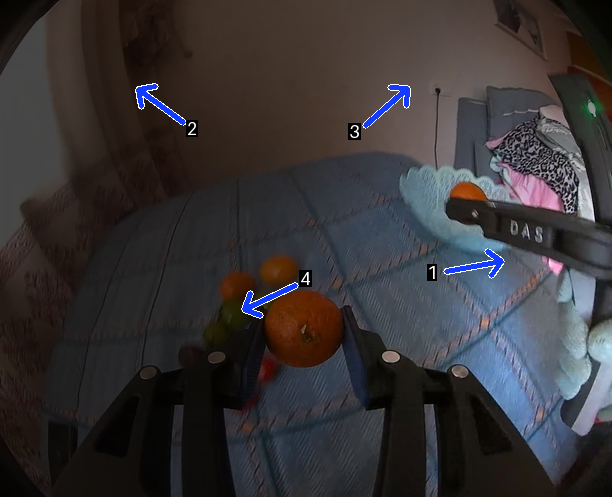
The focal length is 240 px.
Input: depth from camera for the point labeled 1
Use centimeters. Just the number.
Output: 24.0
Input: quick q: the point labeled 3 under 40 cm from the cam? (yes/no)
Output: no
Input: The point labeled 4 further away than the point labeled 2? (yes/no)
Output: no
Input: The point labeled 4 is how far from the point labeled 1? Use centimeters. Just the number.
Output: 33.7
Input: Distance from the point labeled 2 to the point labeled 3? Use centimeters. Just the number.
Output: 138.3
